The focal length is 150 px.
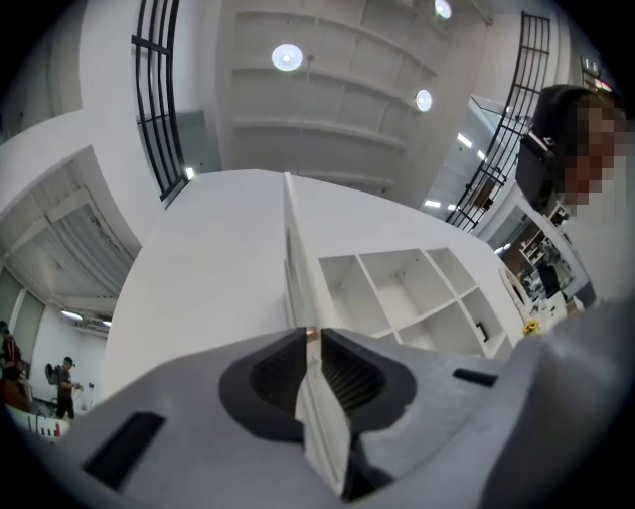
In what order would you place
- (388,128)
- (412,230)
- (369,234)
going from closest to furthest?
(369,234) < (412,230) < (388,128)

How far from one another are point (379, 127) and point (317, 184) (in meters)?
4.179

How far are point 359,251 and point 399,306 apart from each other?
41.3 cm

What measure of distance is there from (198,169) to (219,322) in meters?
3.308

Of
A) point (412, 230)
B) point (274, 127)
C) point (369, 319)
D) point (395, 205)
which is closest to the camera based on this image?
point (369, 319)

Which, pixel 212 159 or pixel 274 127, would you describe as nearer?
pixel 212 159

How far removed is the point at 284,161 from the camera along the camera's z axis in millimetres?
3856

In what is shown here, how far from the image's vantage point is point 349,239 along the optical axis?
3.393 feet

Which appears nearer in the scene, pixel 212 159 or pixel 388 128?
pixel 212 159

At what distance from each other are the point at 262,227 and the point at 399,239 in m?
1.054

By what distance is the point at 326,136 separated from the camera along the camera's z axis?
358.7 centimetres

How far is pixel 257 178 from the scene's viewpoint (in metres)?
1.549

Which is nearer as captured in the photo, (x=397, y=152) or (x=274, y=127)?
(x=274, y=127)

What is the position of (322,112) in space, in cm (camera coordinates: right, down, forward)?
(13.7, -375.7, 313.9)

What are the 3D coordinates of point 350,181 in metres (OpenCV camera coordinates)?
(1.134, -2.475, 4.825)

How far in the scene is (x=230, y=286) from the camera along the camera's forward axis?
2.142 ft

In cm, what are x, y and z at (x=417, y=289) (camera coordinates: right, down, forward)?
(55.1, 19.6, 74.4)

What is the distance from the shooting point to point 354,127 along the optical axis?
3.595 metres

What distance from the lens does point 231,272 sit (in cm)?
70.3

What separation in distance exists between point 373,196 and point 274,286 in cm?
161.0

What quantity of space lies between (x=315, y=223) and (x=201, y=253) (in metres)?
0.770

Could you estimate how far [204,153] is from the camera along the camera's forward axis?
2167 millimetres

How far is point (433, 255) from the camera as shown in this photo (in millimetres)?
786
